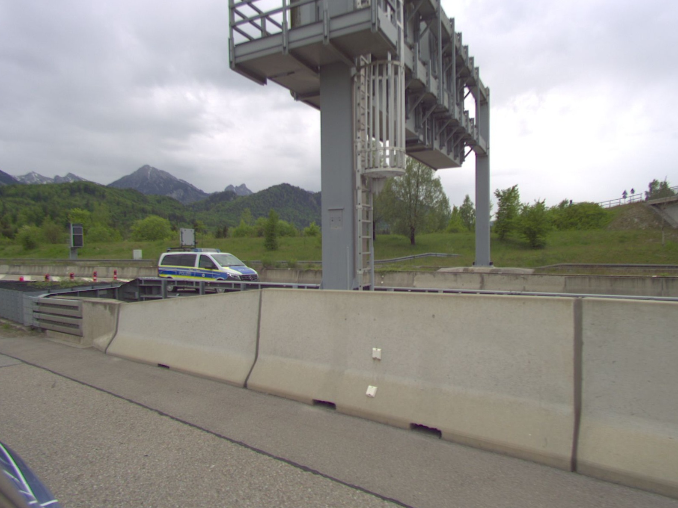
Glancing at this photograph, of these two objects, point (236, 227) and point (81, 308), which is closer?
point (81, 308)

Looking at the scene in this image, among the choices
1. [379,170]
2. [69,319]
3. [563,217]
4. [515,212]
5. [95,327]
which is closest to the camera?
[379,170]

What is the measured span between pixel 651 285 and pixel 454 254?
2832 cm

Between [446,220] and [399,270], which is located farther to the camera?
[446,220]

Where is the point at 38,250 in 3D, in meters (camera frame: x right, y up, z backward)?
(-54.55, 0.69, -79.45)

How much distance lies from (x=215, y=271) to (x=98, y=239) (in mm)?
72177

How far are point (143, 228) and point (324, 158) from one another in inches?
3219

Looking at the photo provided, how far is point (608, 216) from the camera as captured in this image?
183ft

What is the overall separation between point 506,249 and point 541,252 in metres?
6.99

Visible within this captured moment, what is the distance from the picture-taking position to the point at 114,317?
733 cm

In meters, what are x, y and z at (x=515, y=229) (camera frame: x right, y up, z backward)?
(20.86, 2.84, -49.67)

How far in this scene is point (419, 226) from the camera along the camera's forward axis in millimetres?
48395

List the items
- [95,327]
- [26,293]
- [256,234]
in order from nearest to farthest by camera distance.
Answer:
[95,327], [26,293], [256,234]

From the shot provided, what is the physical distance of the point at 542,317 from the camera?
465 inches

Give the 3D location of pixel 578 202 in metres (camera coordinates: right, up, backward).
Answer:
(34.94, 7.32, -61.16)

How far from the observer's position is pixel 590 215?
180 feet

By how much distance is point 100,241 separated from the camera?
8106 cm

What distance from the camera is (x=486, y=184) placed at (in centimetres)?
2063

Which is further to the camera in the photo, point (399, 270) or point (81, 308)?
point (399, 270)

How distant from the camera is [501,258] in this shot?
3820 centimetres

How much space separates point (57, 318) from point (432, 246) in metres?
43.9

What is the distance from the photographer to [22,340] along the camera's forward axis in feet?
29.0

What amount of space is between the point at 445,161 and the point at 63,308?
14.2 meters
